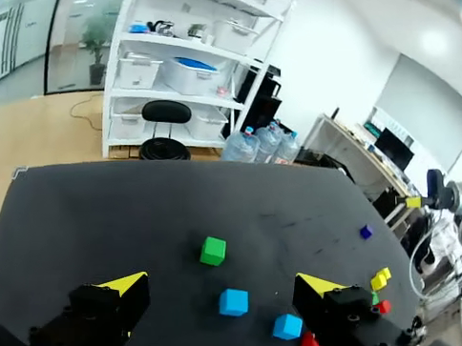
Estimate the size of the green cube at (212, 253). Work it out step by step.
True size ≈ 3.9 cm
Opposite edges: (210, 264), (217, 239)
Size in pixels = √((217 − 210)² + (264 − 239)²) = 26 px
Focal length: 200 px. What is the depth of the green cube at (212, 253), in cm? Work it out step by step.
Distance = focal length × true size ÷ size in pixels = 200 × 3.9 ÷ 26 = 30.0 cm
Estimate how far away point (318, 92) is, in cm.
218.4
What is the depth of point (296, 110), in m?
2.35
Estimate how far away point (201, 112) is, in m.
1.64
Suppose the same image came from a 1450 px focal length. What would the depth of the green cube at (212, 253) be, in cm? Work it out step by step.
Distance = focal length × true size ÷ size in pixels = 1450 × 3.9 ÷ 26 = 217.5 cm
